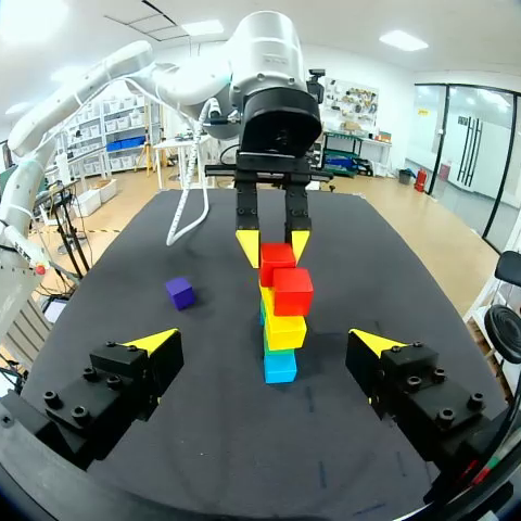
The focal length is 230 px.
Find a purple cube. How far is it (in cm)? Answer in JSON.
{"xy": [180, 292], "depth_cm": 28.7}
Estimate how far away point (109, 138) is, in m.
3.231
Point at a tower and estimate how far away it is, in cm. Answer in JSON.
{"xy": [281, 331], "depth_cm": 18.1}
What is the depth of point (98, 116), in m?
2.815
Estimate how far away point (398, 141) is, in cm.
383.9
